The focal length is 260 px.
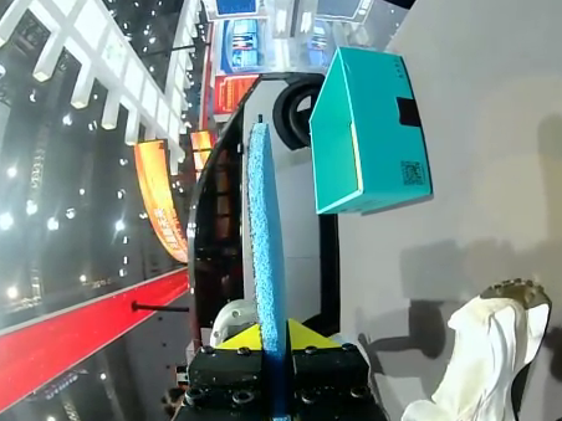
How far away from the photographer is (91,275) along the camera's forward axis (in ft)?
15.010

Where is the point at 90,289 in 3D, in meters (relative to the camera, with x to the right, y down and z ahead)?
(-4.171, 1.669, 4.465)

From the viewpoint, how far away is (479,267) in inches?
11.38

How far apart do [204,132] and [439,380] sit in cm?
674.5

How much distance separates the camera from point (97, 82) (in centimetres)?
466.4

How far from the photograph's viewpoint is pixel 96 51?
420.4 centimetres

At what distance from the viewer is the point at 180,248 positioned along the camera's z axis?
19.791 feet

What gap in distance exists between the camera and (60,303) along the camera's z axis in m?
3.649

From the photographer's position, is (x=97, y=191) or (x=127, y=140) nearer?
(x=97, y=191)

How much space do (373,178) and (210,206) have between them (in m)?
2.473

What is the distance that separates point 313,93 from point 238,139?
105.4 centimetres

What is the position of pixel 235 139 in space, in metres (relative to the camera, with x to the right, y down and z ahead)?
(-0.489, -0.773, 2.767)

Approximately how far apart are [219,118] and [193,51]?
258.5cm

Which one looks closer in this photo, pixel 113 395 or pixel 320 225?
pixel 320 225

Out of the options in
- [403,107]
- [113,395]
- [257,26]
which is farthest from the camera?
[257,26]

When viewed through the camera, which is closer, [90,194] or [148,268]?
[90,194]

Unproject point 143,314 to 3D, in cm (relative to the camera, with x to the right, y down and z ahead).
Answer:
(-346.5, 258.3, 561.8)

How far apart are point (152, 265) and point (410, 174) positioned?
697.0 cm

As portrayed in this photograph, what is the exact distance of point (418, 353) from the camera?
1.381 feet

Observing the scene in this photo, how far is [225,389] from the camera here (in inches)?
2.70

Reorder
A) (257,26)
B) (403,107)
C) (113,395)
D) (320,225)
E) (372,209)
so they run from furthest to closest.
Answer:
(257,26) > (113,395) > (320,225) > (372,209) > (403,107)

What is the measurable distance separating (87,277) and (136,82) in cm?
513.0

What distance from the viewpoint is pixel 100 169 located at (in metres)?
5.032
